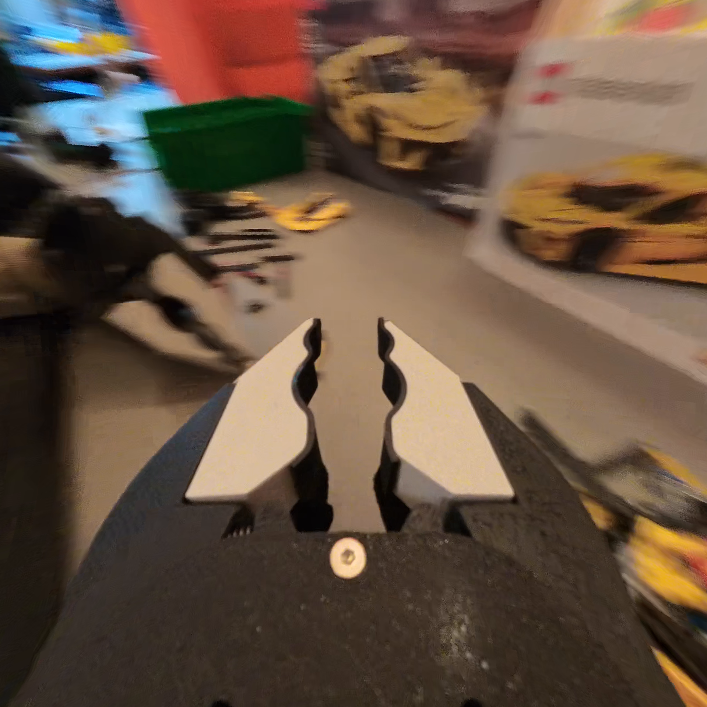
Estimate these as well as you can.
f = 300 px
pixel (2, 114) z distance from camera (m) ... 1.206
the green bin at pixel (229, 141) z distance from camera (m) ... 0.507
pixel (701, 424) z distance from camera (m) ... 0.213
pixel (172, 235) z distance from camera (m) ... 0.222
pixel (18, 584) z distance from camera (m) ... 0.154
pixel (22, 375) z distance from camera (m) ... 0.246
